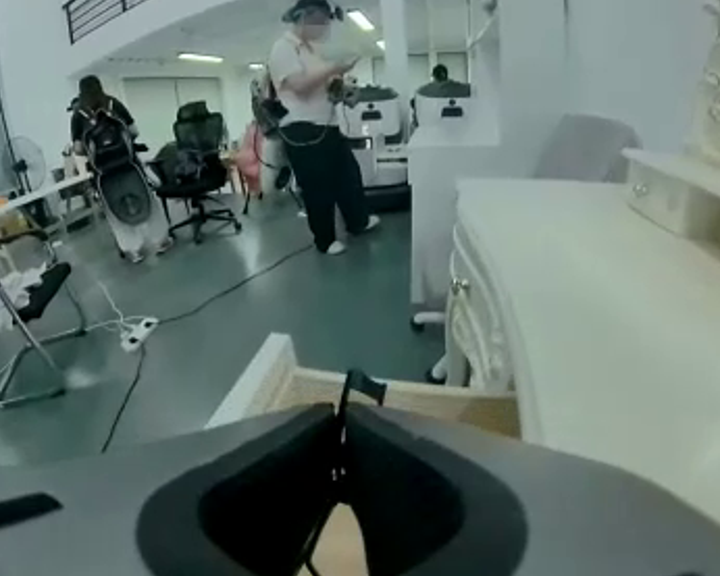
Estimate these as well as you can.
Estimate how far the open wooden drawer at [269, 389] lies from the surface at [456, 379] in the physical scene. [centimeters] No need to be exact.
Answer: 72 cm
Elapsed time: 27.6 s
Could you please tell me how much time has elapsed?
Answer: The elapsed time is 27.6 seconds.
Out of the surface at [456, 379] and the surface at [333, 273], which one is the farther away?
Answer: The surface at [333, 273]
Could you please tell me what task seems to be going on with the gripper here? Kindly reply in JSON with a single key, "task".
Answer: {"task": "opening or closing a drawer of a white table"}
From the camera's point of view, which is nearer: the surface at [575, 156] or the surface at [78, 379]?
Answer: The surface at [575, 156]
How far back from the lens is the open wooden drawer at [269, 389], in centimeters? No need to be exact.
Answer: 26 cm
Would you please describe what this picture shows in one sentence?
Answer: A dark gripper is positioned over an open drawer beside a white piece of furniture, while people stand and work among chairs, tables and cables in a bright room with a green floor.
